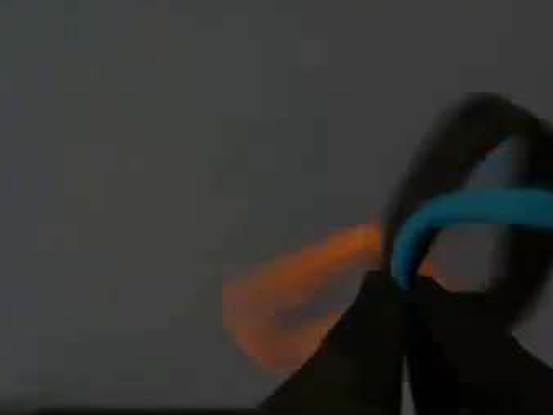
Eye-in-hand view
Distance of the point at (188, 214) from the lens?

178 mm.

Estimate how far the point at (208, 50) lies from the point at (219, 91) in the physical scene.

12 mm.

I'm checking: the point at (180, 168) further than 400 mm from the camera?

No.

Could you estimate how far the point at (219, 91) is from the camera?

165 mm.

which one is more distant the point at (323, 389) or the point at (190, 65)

The point at (190, 65).

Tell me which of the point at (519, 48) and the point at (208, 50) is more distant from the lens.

The point at (208, 50).

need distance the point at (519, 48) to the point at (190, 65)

96 mm.

